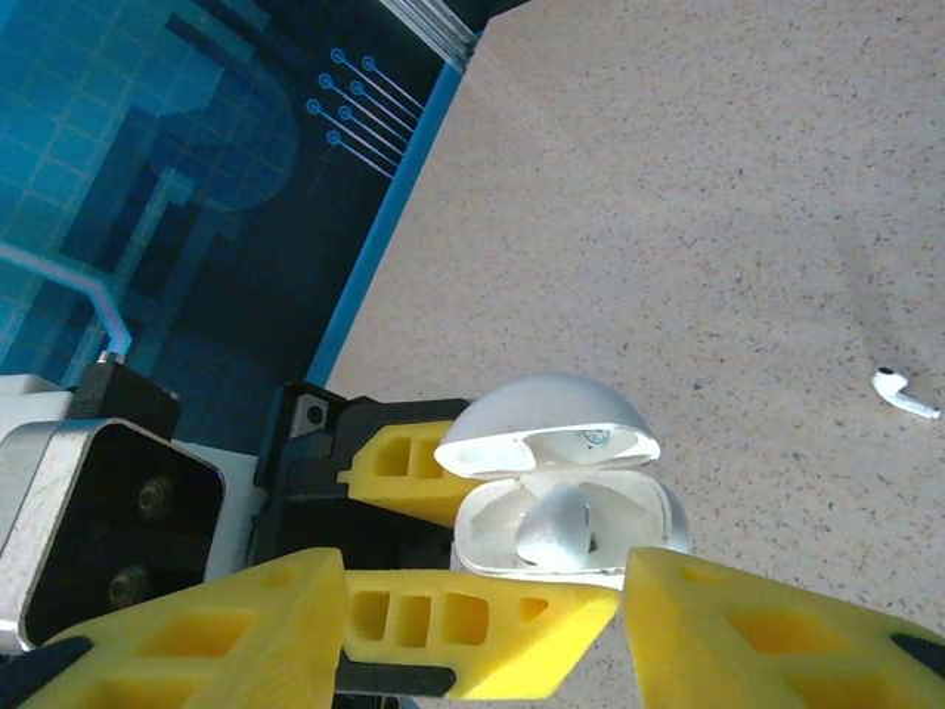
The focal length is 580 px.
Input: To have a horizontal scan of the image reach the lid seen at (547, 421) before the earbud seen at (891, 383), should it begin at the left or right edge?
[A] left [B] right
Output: A
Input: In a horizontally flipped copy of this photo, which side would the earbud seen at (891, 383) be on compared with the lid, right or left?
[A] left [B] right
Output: A
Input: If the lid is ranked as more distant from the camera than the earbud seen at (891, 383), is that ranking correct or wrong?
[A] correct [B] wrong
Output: B
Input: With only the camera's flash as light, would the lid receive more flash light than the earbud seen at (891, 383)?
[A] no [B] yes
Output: B
